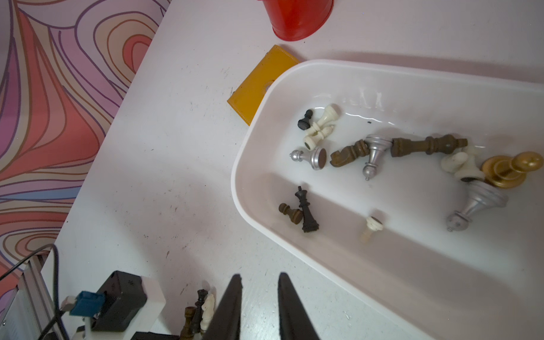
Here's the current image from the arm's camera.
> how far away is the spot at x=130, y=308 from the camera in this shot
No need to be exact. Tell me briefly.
It's 156 mm away.
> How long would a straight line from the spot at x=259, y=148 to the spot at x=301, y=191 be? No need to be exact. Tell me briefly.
Around 67 mm, point to point.
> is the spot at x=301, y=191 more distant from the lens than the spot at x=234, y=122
No.
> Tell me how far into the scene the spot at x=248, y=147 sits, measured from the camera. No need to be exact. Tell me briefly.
Looks like 218 mm.
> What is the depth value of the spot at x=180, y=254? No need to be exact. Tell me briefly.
Somewhere near 288 mm.
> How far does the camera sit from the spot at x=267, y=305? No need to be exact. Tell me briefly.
It's roughly 227 mm from the lens.
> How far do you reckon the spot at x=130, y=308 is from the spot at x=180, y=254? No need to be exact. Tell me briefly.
Somewhere around 134 mm.
